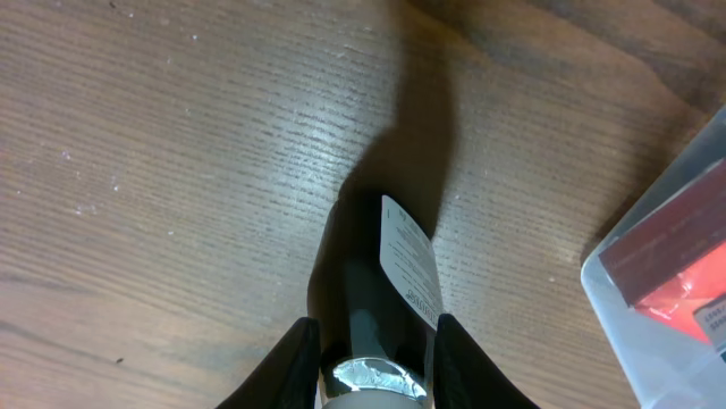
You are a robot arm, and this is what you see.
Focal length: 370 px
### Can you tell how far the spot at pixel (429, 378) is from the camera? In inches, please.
about 3.4 in

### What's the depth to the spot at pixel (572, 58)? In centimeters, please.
about 12.4 cm

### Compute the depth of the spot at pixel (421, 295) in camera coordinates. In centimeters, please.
about 10.9 cm

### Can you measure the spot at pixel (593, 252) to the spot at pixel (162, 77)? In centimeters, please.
about 19.6 cm

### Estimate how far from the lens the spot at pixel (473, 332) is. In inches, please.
about 7.8 in

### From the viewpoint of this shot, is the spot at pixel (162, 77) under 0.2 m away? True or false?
true

